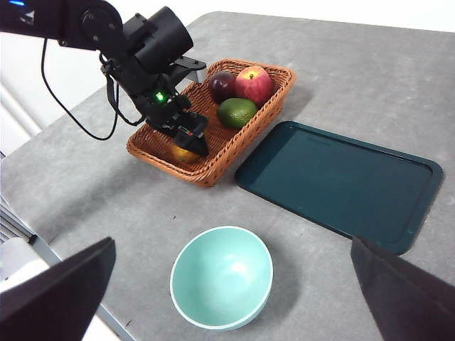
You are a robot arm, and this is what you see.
(1) In terms of the image's left and right, which way does the green fruit at pixel (237, 112) go to reach the dark teal rectangular tray at pixel (341, 183)?
Solution: right
(2) Would the fingertips end up short of the dark teal rectangular tray at pixel (341, 183) if the gripper moved forward exactly 9 inches?
Solution: Yes.
(3) To get to the green fruit at pixel (237, 112), does the dark teal rectangular tray at pixel (341, 183) need to travel up or down in the frame?
Solution: up
